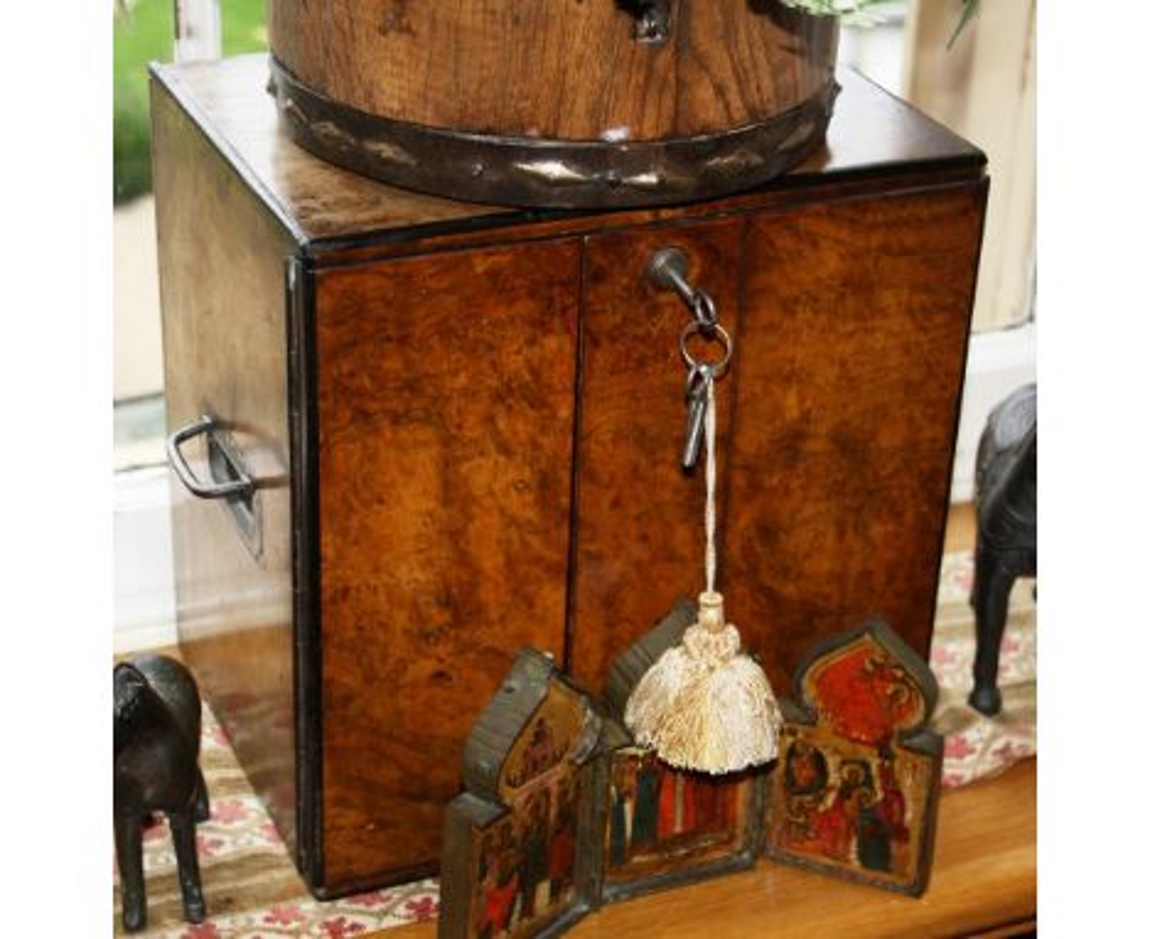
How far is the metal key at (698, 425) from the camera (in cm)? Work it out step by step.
Endpoints: (703, 364), (687, 472)
Physical size ≈ 5.0 cm
Apparent size = √((703 − 687)² + (472 − 364)²) = 109 px
Focal length ≈ 2720 px
Depth = focal length × physical size / apparent size = 2720 × 5.0 / 109 = 124.8 cm
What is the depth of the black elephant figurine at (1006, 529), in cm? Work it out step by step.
Endpoints: (1010, 393), (999, 710)
Physical size ≈ 17.5 cm
Apparent size = √((1010 − 999)² + (710 − 393)²) = 317 px
Depth = focal length × physical size / apparent size = 2720 × 17.5 / 317 = 150.2 cm
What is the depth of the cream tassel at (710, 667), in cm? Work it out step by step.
Endpoints: (707, 395), (778, 751)
Physical size ≈ 16.7 cm
Apparent size = √((778 − 707)² + (751 − 395)²) = 363 px
Depth = focal length × physical size / apparent size = 2720 × 16.7 / 363 = 125.1 cm
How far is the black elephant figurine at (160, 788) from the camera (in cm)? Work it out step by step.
Endpoints: (143, 653), (143, 929)
Physical size ≈ 13.3 cm
Apparent size = 929 − 653 = 276 px
Depth = focal length × physical size / apparent size = 2720 × 13.3 / 276 = 131.1 cm
